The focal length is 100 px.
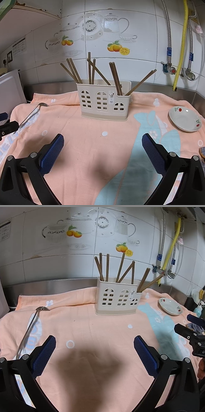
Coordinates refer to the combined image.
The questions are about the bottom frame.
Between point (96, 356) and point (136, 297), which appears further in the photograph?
point (136, 297)

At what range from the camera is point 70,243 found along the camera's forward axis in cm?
32.1

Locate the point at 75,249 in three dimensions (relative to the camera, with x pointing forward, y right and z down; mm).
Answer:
(340, -109, -254)

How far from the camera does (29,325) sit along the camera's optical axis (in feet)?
0.866

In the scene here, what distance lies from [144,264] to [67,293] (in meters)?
0.441

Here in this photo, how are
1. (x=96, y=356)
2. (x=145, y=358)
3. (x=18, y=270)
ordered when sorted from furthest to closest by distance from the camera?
1. (x=18, y=270)
2. (x=96, y=356)
3. (x=145, y=358)

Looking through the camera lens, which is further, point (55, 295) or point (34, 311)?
point (55, 295)

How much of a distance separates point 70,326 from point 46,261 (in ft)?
0.958

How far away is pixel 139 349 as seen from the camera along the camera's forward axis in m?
0.090

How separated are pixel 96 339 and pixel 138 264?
438mm

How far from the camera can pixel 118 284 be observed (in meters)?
0.330

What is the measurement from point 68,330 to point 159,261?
1.954 ft

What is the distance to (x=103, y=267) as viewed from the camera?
1.403 feet

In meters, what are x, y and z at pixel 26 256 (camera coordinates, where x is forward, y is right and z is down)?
(0.275, -0.320, -0.233)

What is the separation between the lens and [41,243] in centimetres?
27.3

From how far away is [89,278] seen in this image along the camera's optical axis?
415 mm

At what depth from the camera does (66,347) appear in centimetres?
25.0
